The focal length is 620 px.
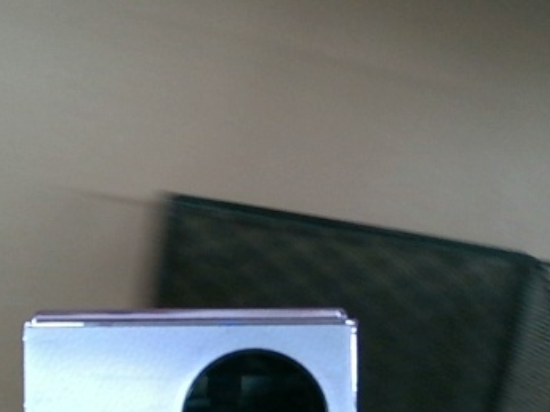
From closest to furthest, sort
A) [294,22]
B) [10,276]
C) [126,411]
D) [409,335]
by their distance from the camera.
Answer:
[126,411] < [10,276] < [294,22] < [409,335]

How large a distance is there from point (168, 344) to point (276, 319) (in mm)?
25

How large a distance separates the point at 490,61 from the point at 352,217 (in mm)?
131

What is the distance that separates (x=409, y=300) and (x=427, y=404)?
0.073 meters

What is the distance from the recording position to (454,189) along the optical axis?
1.296 ft

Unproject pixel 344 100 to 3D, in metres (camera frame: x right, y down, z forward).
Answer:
(0.041, -0.062, 0.378)

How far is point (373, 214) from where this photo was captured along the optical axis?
38.4 cm

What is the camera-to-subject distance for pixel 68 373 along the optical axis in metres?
0.133

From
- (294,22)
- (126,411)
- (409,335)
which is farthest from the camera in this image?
(409,335)

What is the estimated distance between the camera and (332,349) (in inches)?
5.29

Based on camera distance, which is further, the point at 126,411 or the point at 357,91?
the point at 357,91

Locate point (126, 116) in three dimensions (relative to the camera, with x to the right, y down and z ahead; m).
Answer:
(-0.085, -0.051, 0.351)

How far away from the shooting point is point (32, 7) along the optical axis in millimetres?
338

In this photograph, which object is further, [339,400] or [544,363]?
[544,363]

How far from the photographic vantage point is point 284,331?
0.134 m

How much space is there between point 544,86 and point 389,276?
0.157 meters

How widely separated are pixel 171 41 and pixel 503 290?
0.854ft

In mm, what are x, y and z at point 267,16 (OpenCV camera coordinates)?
(-5, -109, 366)

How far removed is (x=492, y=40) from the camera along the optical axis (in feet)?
1.301

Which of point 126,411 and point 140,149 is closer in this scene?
point 126,411

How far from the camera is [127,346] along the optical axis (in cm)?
13.3

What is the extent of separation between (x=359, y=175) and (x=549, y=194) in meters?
0.131

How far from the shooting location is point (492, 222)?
402 millimetres
